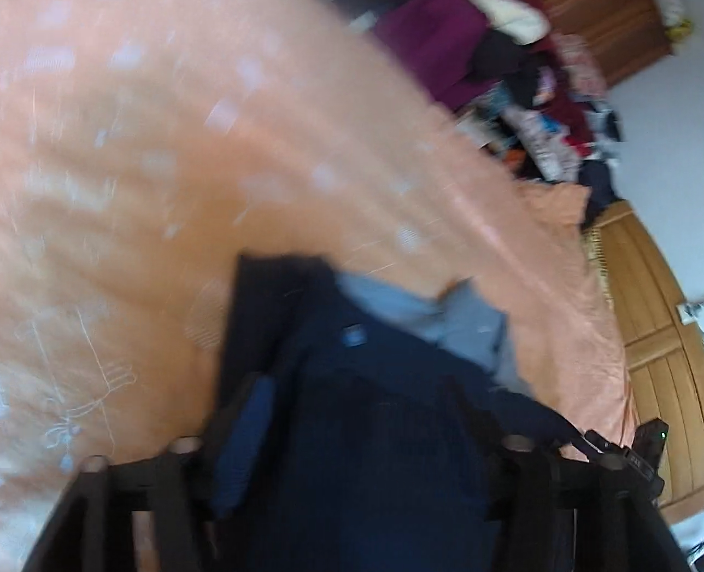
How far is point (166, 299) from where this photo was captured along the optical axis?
0.136 m

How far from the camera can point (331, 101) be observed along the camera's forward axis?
35.6 cm

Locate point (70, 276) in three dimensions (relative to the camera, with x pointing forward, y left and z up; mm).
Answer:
(105, 119, 5)

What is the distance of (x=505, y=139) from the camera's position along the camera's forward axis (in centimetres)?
130.7

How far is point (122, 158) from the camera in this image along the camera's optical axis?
142mm

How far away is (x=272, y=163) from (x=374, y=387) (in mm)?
170

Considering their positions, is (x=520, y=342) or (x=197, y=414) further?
(x=520, y=342)

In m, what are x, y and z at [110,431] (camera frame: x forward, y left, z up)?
(0.095, 0.092, -0.055)

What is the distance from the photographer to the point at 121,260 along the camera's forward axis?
12.6cm

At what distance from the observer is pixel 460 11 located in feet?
2.860

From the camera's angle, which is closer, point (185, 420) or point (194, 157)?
point (185, 420)

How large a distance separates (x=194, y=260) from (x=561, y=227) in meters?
1.336

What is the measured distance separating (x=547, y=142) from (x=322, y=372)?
1525mm

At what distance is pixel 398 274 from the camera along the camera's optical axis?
28.4 cm

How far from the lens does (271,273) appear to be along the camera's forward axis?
18.5 centimetres

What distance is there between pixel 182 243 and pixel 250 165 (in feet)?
0.283

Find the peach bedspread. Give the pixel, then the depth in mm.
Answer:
(114, 175), 135 mm

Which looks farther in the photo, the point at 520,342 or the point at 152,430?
the point at 520,342
